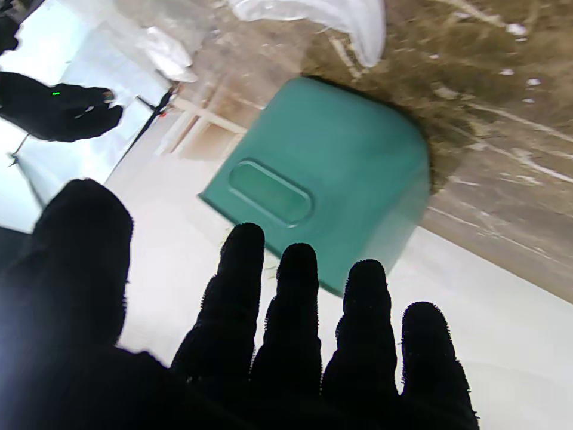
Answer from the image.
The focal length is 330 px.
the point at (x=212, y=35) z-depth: 13 in
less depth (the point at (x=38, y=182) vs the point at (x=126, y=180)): the point at (x=126, y=180)
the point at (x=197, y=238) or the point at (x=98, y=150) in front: the point at (x=197, y=238)
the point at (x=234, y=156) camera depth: 11 in
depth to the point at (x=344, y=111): 10 in
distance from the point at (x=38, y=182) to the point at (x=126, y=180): 56 in
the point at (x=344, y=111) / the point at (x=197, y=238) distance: 25 in
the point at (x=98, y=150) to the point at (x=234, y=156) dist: 82 in
